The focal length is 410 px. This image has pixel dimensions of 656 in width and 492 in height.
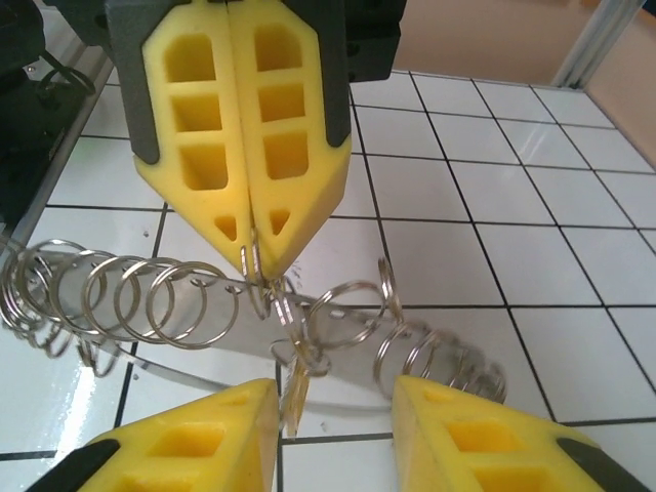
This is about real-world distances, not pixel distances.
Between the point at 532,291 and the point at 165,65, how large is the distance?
1.203 ft

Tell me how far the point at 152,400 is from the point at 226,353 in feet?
0.181

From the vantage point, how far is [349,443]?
264mm

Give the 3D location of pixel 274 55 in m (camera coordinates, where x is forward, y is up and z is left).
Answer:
(0.097, 0.047, 0.013)

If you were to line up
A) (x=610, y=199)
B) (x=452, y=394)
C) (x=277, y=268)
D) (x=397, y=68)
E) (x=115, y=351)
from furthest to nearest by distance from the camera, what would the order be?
(x=397, y=68) > (x=610, y=199) > (x=115, y=351) > (x=277, y=268) > (x=452, y=394)

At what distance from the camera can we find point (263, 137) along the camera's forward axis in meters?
0.093

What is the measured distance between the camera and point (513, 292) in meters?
0.366

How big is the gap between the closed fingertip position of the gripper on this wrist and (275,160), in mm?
59

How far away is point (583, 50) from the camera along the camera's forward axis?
675 mm

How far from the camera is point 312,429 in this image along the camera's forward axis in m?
0.265

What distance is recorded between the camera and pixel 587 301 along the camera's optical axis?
372 millimetres

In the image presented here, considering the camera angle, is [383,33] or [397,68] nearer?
[383,33]

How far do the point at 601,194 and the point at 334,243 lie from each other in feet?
1.135

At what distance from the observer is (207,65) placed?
0.096m

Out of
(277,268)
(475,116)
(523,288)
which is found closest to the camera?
(277,268)

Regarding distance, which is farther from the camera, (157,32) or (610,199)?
(610,199)

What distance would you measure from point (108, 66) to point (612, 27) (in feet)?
2.454

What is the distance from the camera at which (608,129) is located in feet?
1.919

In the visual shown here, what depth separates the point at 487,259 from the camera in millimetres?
387

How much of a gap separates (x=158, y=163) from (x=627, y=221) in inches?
20.73

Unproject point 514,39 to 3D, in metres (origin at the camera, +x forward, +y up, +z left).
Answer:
(0.660, 0.347, -0.307)

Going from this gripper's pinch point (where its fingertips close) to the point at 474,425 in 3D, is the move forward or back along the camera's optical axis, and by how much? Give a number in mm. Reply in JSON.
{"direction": "back", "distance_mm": 23}

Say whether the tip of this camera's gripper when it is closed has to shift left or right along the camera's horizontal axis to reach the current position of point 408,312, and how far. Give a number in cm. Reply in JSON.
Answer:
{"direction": "right", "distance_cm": 6.5}

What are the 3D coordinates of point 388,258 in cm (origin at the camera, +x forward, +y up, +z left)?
(36.8, -0.8, -5.6)

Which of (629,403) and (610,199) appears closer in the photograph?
(629,403)

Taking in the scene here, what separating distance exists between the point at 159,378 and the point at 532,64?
29.68 inches

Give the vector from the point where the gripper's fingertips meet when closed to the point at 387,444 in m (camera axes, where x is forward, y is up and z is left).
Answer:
(0.174, -0.094, -0.038)
